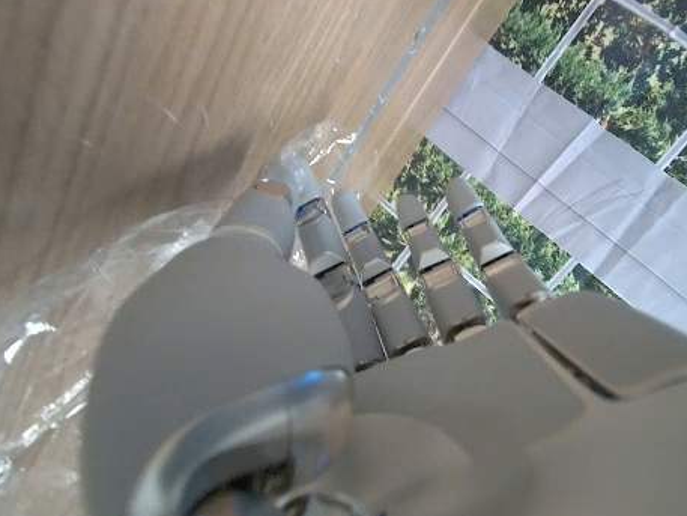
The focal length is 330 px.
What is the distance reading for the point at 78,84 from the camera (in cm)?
9.7

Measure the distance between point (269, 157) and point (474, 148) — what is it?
40.4 cm

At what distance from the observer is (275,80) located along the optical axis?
16.0cm

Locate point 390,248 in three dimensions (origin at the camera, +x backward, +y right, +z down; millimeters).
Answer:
(-560, 81, -14)

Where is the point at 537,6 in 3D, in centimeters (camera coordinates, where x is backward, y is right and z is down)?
(-45.7, 27.6, -32.6)

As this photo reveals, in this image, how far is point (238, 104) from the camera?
150 millimetres

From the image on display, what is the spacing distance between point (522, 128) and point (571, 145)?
71 mm

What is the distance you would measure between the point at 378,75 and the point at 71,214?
0.664 ft

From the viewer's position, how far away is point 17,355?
0.129 m

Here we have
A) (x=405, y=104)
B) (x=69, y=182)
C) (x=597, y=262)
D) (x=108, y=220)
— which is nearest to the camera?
(x=69, y=182)

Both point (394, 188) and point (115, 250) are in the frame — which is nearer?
point (115, 250)

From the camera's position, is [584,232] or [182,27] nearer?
[182,27]

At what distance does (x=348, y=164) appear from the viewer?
0.312m

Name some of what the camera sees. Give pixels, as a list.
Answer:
- wrap (78, 324)

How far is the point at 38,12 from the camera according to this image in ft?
0.269

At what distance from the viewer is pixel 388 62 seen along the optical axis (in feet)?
0.812

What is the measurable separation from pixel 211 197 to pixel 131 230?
0.136 ft

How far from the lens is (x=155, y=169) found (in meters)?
0.136
